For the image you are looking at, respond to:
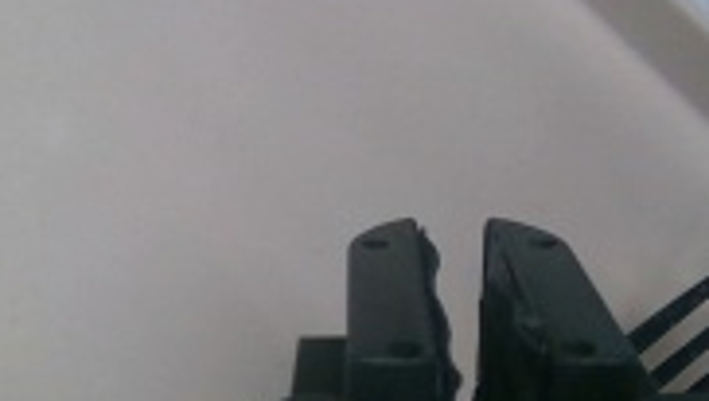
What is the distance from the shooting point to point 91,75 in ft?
0.530

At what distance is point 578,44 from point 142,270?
0.297 ft

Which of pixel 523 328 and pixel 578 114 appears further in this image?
pixel 578 114

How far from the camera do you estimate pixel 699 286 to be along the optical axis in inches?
5.75

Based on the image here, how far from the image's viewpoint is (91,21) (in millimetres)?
165

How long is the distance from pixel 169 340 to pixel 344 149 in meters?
0.046

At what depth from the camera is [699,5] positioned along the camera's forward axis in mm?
165

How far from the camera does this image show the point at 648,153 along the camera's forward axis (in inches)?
6.05

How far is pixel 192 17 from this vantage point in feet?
0.539

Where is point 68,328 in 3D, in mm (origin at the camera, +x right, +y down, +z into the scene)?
(-50, 23, 148)

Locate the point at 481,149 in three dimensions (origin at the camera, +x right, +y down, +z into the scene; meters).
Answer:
(0.023, -0.009, 0.155)

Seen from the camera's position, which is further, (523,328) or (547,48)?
(547,48)

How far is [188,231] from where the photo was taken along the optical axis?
0.152 m

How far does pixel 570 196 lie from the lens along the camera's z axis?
0.152 m

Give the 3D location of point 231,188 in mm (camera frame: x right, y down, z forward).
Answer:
(-22, -2, 154)

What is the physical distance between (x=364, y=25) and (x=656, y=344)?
7.9cm

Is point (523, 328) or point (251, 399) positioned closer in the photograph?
point (523, 328)

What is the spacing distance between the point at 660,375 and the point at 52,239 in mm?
109

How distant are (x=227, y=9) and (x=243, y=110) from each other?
0.069ft

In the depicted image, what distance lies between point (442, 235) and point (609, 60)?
1.83 inches

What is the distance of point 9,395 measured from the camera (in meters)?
0.145
